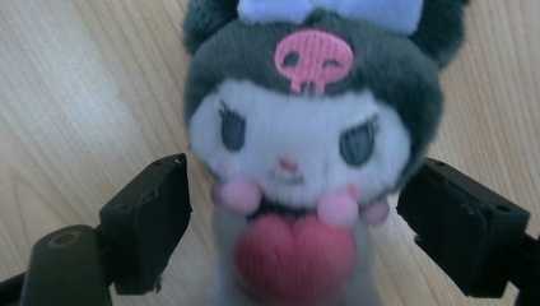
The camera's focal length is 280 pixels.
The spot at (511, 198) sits 11.9 cm from the camera.
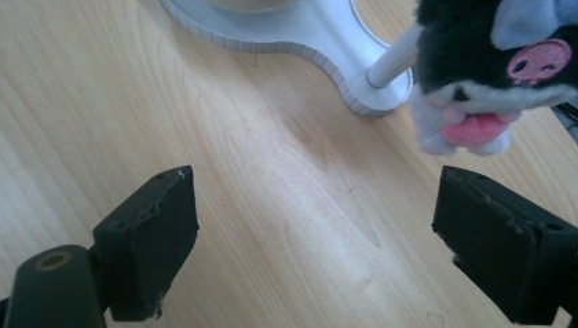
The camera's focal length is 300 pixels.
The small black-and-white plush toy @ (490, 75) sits 11.6 cm from the camera.
